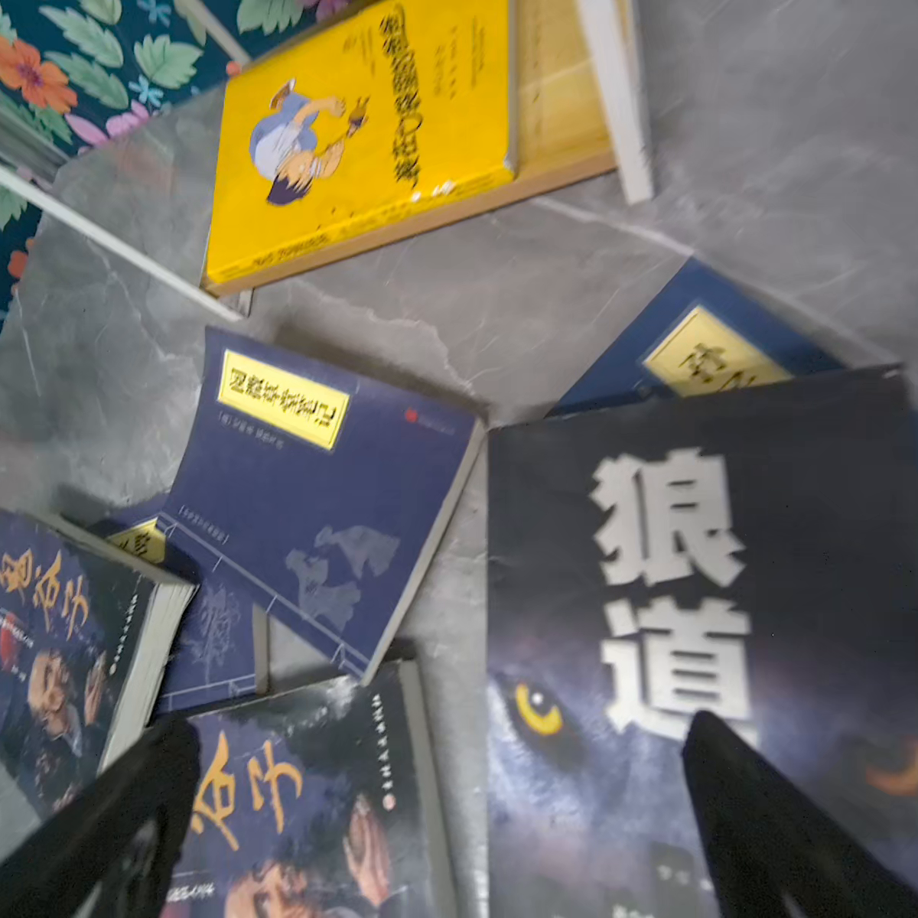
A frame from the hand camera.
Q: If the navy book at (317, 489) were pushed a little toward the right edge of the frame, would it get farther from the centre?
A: No.
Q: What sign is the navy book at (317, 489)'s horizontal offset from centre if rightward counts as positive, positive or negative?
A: Negative.
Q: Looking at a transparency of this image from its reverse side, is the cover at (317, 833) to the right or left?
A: Right.
